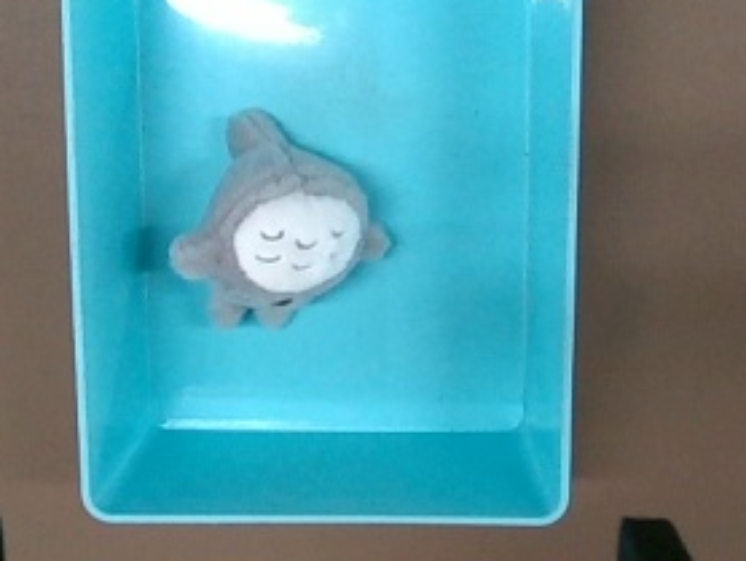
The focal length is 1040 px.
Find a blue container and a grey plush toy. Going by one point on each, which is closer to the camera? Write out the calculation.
Blue container: pixel (387, 1), depth ≈ 58.0 cm
Grey plush toy: pixel (288, 229), depth ≈ 52.5 cm
Depths: 52.5 < 58.0
Closer: grey plush toy
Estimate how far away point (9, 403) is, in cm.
61.7
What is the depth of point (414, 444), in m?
0.599
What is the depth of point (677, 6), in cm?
57.9
